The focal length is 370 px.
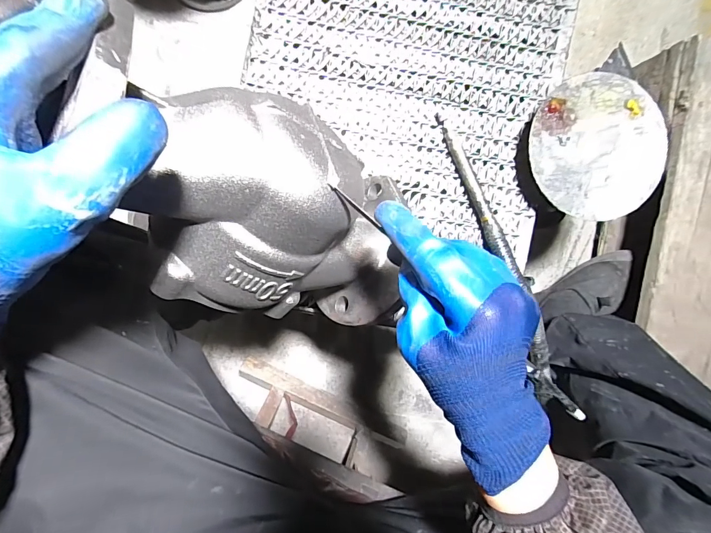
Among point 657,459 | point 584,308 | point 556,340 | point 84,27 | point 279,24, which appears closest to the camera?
point 84,27

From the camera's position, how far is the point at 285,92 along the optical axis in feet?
1.48

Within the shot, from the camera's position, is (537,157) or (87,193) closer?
(87,193)

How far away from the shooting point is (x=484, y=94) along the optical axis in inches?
18.42

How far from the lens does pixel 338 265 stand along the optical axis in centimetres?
33.0

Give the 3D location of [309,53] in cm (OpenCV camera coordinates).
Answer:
(-5.6, -25.8, 45.2)

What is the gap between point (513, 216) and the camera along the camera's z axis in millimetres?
472

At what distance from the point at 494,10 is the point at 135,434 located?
57.7cm

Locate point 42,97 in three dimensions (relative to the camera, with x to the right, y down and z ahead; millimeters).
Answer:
(-136, -73, 161)

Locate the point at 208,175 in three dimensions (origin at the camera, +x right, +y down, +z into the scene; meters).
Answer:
(-0.087, -0.054, 0.219)

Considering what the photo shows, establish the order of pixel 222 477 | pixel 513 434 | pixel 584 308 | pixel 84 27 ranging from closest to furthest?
pixel 84 27
pixel 513 434
pixel 222 477
pixel 584 308

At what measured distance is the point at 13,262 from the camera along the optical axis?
14.5cm

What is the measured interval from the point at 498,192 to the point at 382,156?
15.4 centimetres

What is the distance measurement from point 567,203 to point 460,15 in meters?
0.27

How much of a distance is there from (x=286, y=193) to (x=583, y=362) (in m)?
0.45

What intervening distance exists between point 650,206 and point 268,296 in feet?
2.03

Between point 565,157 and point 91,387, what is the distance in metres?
0.50

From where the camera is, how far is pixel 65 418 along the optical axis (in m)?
0.23

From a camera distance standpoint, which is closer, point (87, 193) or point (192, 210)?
point (87, 193)

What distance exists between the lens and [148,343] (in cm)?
30.5

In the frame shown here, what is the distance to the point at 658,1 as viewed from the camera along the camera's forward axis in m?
0.66

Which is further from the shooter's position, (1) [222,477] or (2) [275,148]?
(1) [222,477]

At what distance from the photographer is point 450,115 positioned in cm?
46.5
